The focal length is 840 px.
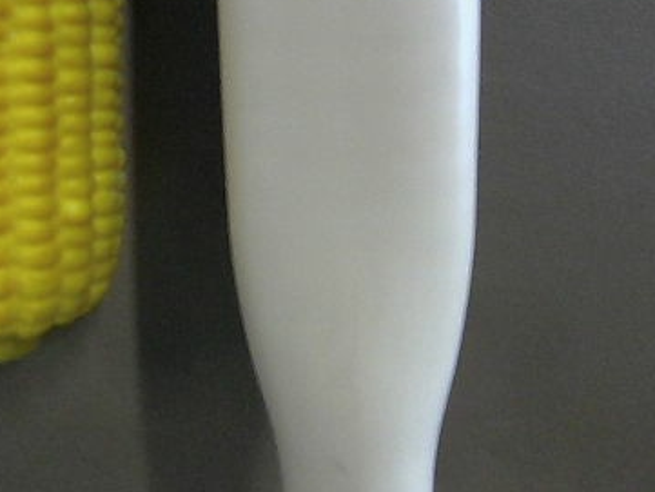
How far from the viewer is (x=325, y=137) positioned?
0.109 m

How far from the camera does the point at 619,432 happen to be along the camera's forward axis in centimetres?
24.2

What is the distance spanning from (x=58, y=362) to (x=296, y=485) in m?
0.103

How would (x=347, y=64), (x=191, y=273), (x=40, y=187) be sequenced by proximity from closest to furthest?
(x=347, y=64)
(x=40, y=187)
(x=191, y=273)

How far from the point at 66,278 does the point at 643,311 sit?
0.500 feet

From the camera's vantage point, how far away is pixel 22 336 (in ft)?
0.539

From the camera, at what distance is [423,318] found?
11.6 centimetres

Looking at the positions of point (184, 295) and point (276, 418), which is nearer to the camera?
point (276, 418)

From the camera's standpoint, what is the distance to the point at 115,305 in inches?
8.01

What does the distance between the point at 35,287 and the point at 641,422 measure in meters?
0.171

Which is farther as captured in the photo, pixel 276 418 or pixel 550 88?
pixel 550 88

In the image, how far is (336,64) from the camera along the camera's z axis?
0.351 ft

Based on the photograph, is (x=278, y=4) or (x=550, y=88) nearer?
(x=278, y=4)

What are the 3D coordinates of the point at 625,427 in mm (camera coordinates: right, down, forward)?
(82, 50, 242)

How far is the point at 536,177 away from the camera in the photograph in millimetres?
212

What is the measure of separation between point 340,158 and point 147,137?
93 mm

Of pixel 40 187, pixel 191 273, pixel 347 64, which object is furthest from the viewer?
pixel 191 273

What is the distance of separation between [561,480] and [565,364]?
3.6 cm

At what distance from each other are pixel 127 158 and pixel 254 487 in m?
0.095

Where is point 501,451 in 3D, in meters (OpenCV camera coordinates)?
(0.047, 0.055, 0.237)

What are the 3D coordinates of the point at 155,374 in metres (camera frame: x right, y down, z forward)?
(-0.043, 0.032, 0.211)

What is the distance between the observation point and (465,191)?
117 millimetres

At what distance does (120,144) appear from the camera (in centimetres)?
16.2
